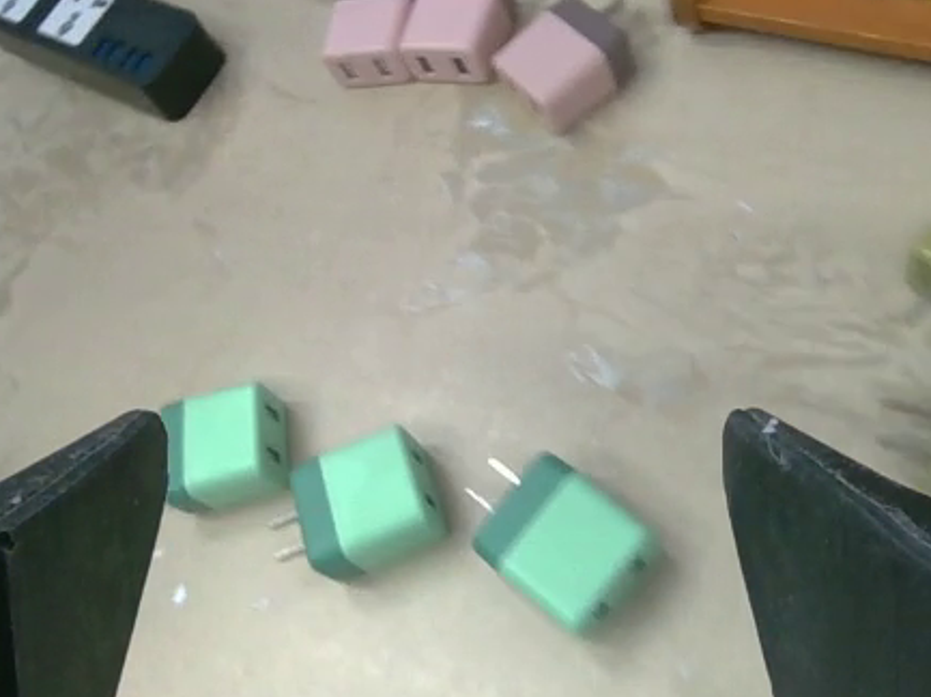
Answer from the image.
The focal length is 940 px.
Do you think the pink plug at x=566, y=59 is too wide for the gripper fingers if they open to 70 millimeters? No.
Would the gripper, opening to 100 millimeters, be too small for the green plug at x=560, y=538? No.
Express, in the camera's frame, the shift needed to bring the green plug at x=560, y=538 to the location of the pink plug at x=566, y=59: left/right, up/down, forward/back. Use millimetres. 13 millimeters to the right, 175 millimeters up, 87 millimeters forward.
